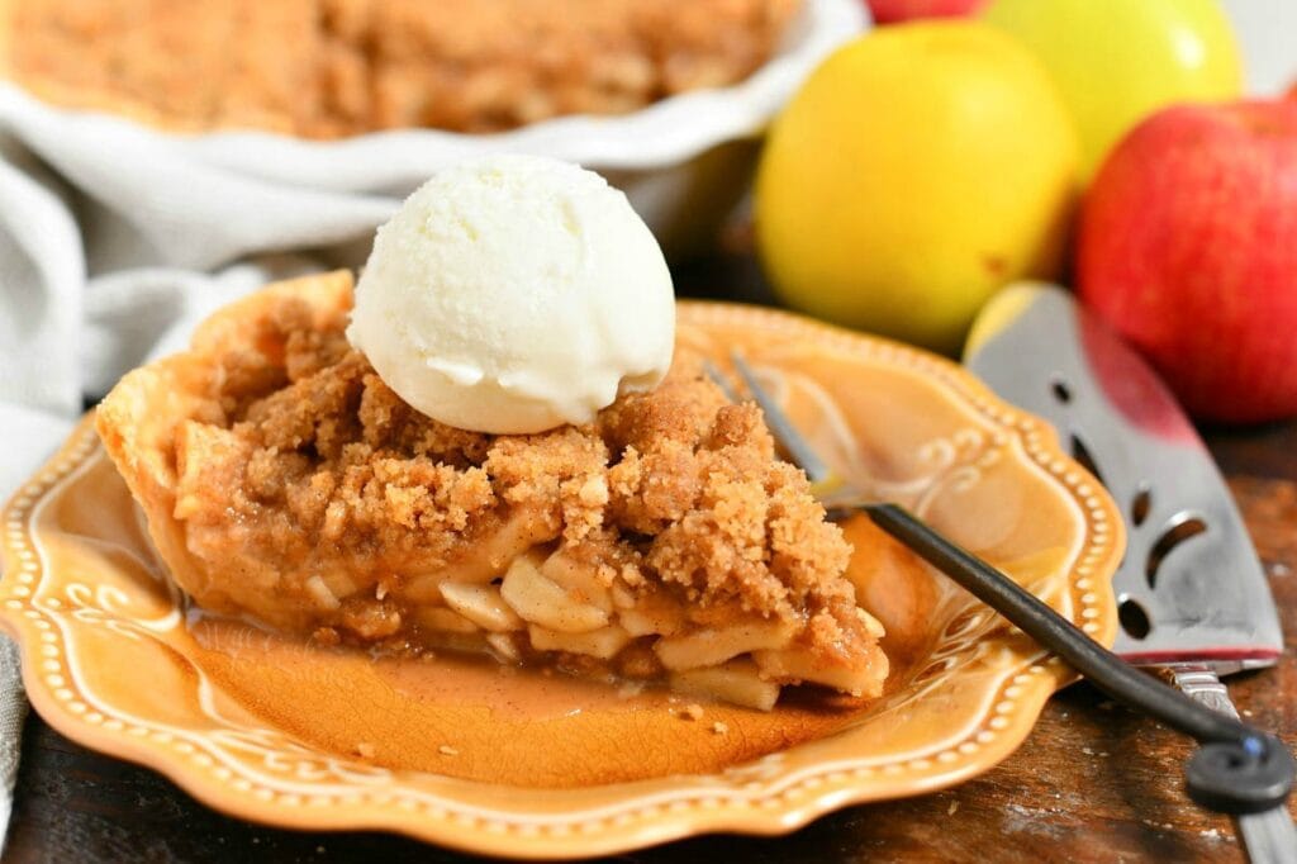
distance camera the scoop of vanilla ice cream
Roughly 333 mm
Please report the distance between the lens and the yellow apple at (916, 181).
Roughly 432 mm
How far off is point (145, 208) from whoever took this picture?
Roughly 425 mm
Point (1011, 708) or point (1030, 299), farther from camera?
Point (1030, 299)
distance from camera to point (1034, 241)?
Roughly 445 mm
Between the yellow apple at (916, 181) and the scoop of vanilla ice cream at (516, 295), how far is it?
Roughly 129 mm
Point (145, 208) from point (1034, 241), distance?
Roughly 186 mm
